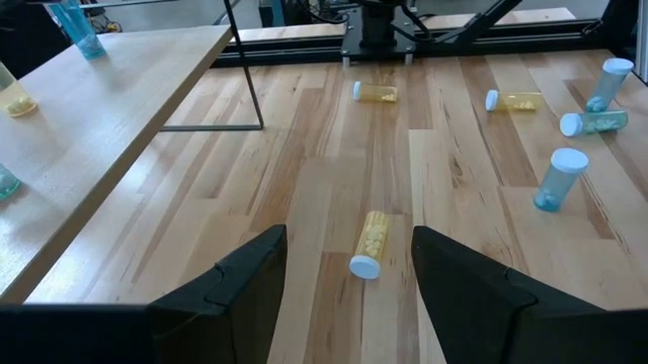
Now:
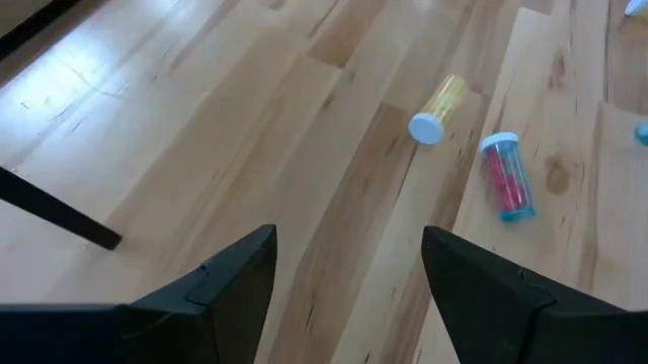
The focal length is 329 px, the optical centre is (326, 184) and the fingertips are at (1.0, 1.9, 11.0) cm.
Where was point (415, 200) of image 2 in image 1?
[378, 339]
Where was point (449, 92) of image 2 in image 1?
[374, 225]
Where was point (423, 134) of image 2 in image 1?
[365, 273]
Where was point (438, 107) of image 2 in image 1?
[371, 240]
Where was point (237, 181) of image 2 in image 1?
out of view
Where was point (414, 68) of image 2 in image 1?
[341, 211]
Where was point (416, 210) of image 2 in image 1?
[382, 350]
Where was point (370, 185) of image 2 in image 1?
[333, 339]
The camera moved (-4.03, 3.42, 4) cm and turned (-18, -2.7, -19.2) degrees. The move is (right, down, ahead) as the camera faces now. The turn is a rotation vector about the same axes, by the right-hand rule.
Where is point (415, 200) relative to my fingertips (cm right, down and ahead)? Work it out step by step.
In image 1: (378, 339)
Lens distortion: small
Corrected for the turn = (378, 339) rotated by (18, 2.7, 19.2) degrees = (355, 238)
Parallax in x = 355 - 415 = -60 px
Pixels from centre = 355 - 326 = 29 px
Depth = (focal length * move right - pixels from centre * move ahead) / parallax = (329 * (-4.03) - 29 * 4) / (-60) = (-1325.87 - 116) / (-60) = -1441.87 / (-60) = 24.0 cm
Right of the camera = (x - centre x) * depth / focal length = (415 - 326) * 24.0 / 329 = 6.5 cm
Down from the camera = (y - centre y) * depth / focal length = (200 - 184) * 24.0 / 329 = 1.2 cm
From the fingertips = (right, down, depth) - fingertips = (6.5, 1.2, 24.0) - (1.0, 1.9, 11.0) = (5.5, -0.7, 13.0) cm
Would the fingertips close on that exact spot? no
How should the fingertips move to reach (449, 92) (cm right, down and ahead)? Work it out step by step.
In image 1: (374, 225)
Lens distortion: small
Corrected for the turn = (374, 225) rotated by (18, 2.7, 19.2) degrees = (391, 139)
Parallax in x = 391 - 449 = -58 px
Pixels from centre = 391 - 326 = 65 px
Depth = (focal length * move right - pixels from centre * move ahead) / parallax = (329 * (-4.03) - 65 * 4) / (-58) = (-1325.87 - 260) / (-58) = -1585.87 / (-58) = 27.3 cm
Right of the camera = (x - centre x) * depth / focal length = (449 - 326) * 27.3 / 329 = 10.2 cm
Down from the camera = (y - centre y) * depth / focal length = (92 - 184) * 27.3 / 329 = -7.6 cm
From the fingertips = (right, down, depth) - fingertips = (10.2, -7.6, 27.3) - (1.0, 1.9, 11.0) = (9.2, -9.5, 16.3) cm
Would the fingertips close on that exact spot? no
